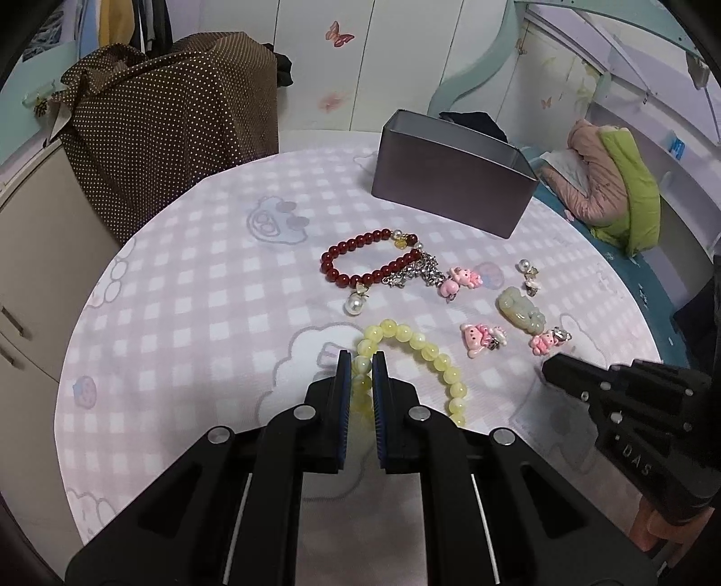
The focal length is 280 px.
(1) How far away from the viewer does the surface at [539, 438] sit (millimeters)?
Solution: The surface at [539, 438] appears at a camera distance of 122 millimeters.
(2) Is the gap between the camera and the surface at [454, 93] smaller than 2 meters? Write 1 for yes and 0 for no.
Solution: 1
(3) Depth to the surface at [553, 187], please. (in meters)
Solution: The surface at [553, 187] is at a depth of 1.07 meters.
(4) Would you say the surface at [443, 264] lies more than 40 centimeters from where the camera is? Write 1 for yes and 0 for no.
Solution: 0
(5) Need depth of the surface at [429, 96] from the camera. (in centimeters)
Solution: From the lens, the surface at [429, 96] is about 109 centimeters away.
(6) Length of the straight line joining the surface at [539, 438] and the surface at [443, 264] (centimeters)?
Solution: The vector from the surface at [539, 438] to the surface at [443, 264] has a length of 14 centimeters.
